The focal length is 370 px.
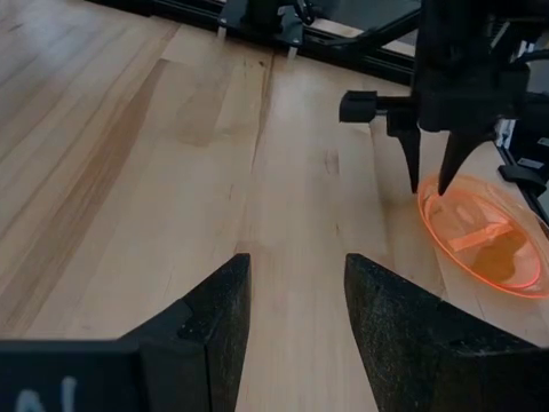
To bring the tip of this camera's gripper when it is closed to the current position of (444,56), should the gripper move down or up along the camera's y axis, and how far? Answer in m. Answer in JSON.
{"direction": "up", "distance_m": 0.139}

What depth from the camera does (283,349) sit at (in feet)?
0.818

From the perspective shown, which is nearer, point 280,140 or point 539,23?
point 539,23

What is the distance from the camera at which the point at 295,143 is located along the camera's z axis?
16.14 inches

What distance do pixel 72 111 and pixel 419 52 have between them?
0.322m

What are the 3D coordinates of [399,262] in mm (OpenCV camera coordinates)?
(111, 50, 330)

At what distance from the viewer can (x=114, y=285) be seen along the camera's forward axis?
0.249m

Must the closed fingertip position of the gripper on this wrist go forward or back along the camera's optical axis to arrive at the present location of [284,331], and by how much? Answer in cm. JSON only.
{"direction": "forward", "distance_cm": 14.9}

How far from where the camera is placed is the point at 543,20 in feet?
0.791

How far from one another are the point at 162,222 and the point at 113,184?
56 millimetres

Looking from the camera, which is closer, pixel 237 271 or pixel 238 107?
pixel 237 271

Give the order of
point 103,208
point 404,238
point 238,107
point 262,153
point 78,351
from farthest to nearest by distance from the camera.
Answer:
point 238,107, point 262,153, point 404,238, point 103,208, point 78,351

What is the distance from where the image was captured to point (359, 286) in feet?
0.301

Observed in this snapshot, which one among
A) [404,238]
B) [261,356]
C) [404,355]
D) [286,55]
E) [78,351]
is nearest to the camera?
[78,351]

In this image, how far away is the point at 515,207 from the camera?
42.8cm

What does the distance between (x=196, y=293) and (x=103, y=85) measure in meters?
0.388

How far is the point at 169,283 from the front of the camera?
10.27 inches

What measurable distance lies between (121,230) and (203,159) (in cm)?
10.9

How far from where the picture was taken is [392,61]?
59.9cm

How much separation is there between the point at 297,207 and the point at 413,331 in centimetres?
27.8

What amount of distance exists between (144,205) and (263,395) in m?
0.171

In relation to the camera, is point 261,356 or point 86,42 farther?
point 86,42

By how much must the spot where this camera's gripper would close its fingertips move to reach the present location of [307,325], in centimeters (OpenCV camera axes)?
(1.5, 6.6, 15.6)

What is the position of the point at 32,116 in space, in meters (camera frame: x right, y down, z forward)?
(-0.224, -0.083, 0.338)

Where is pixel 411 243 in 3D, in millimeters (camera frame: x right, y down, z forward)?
(129, 35, 350)

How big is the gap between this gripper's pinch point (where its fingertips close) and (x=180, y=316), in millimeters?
50

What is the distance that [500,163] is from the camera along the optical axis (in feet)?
1.628
